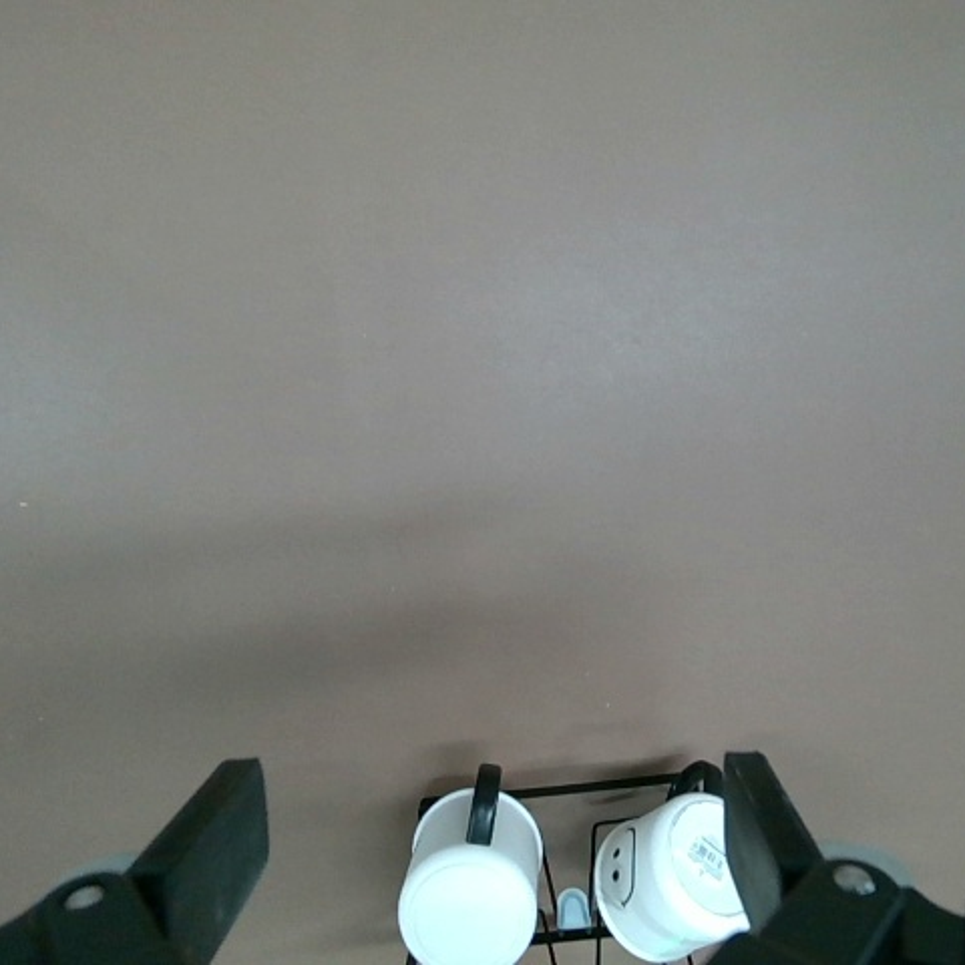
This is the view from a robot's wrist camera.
the cup @ (469, 895) side relative to gripper (left/right) = left
hand-cam up/down offset from the tool axis to the cup @ (469, 895) (inches) = down by 9.0
fingertips to the cup @ (469, 895) along approach axis (inches) = 11.4
